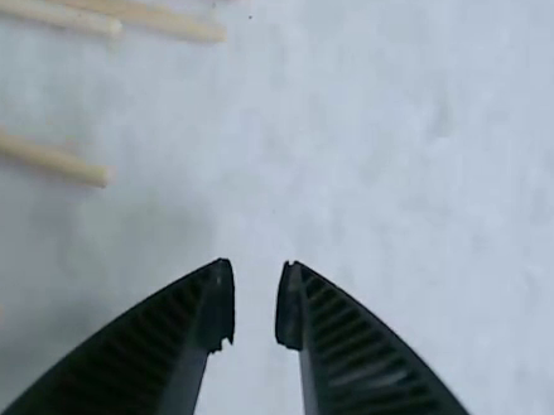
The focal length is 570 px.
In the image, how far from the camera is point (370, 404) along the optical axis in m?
0.089

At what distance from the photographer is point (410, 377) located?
9.5 cm

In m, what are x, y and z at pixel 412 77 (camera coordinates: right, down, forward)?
(0.055, -0.053, 0.233)

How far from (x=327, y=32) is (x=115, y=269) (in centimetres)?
11.9

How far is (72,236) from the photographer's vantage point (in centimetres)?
17.4

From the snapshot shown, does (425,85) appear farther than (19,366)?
Yes

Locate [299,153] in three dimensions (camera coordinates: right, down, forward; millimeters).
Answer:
(8, -20, 208)

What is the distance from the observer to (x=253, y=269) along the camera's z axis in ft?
0.645

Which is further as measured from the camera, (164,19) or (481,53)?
(481,53)

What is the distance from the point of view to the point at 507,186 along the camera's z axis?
0.839 ft

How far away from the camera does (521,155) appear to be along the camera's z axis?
0.255 m

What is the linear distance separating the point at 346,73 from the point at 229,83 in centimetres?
4.9

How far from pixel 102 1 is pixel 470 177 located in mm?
163

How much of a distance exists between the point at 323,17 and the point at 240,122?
0.056m

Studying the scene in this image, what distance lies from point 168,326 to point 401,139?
0.484 feet

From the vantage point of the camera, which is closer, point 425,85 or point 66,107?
point 66,107

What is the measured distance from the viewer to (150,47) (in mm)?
189

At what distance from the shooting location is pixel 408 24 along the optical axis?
23.5 centimetres

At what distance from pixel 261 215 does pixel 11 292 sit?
0.083m

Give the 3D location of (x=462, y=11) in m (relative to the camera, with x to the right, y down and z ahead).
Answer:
(0.082, -0.087, 0.253)

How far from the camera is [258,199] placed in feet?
0.656
